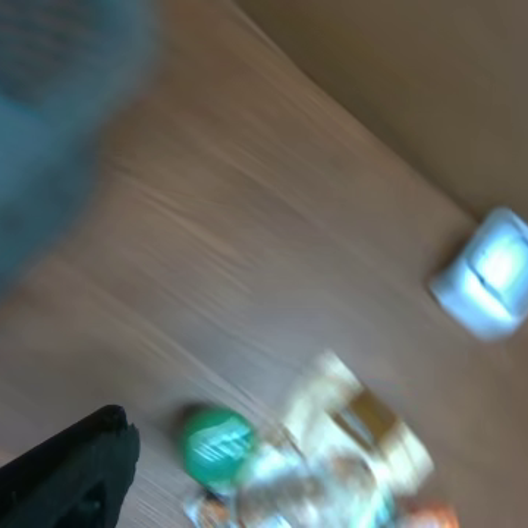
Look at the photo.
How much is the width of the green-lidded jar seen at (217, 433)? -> 62 millimeters
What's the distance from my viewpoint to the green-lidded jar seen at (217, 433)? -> 421 millimeters
